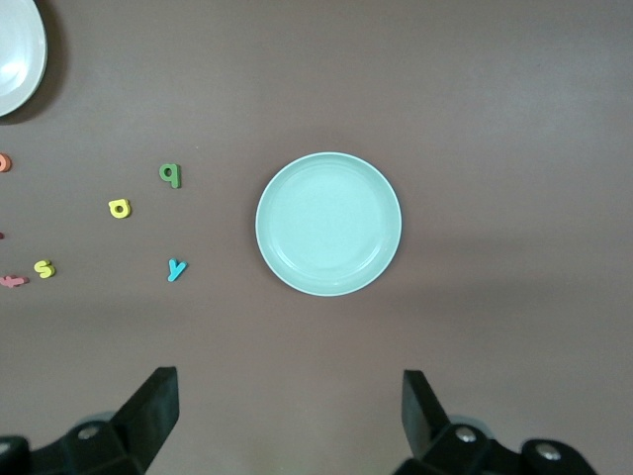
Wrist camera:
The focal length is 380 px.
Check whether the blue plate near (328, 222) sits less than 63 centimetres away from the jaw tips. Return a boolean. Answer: True
